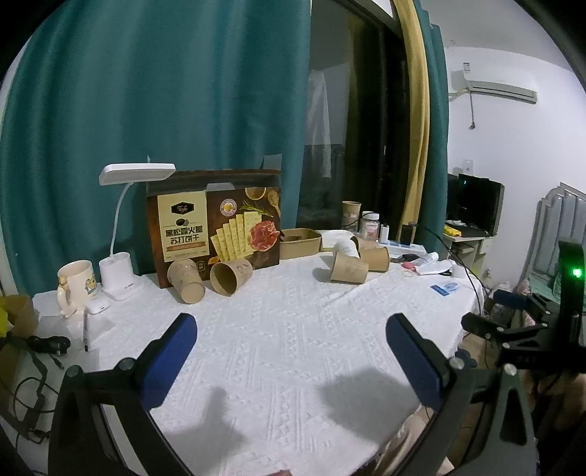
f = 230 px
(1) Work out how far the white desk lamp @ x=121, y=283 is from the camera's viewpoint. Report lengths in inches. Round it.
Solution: 16
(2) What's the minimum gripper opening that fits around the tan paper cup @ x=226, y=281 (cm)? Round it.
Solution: 10
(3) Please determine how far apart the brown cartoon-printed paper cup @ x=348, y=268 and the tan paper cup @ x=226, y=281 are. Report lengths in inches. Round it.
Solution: 11
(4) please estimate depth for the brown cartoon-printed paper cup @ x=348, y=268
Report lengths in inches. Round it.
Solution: 21
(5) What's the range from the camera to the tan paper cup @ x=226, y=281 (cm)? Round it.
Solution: 50
